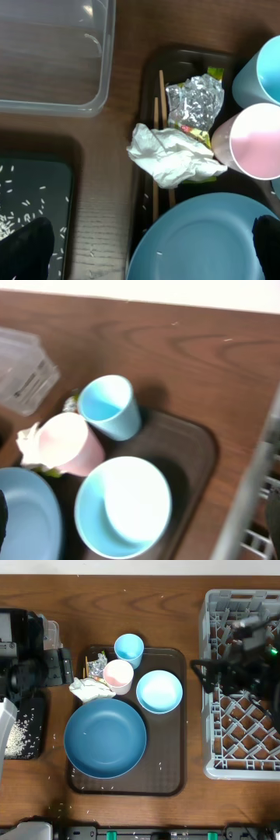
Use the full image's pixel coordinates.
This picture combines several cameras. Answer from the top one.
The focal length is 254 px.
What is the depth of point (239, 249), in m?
0.324
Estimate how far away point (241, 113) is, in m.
0.253
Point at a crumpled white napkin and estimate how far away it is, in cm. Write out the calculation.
Position in the image: (171, 155)
Endpoints: (138, 124), (198, 181)
Apparent span = sqrt((198 - 138)**2 + (181 - 124)**2) = 83 px
Physical span ~ 10.0 cm
Depth = focal length * physical span / apparent span = 254 * 10.0 / 83 = 30.6 cm
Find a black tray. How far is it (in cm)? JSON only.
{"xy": [55, 179], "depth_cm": 30.3}
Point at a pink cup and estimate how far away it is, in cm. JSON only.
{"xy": [261, 141], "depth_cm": 29.5}
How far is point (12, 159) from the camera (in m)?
0.299
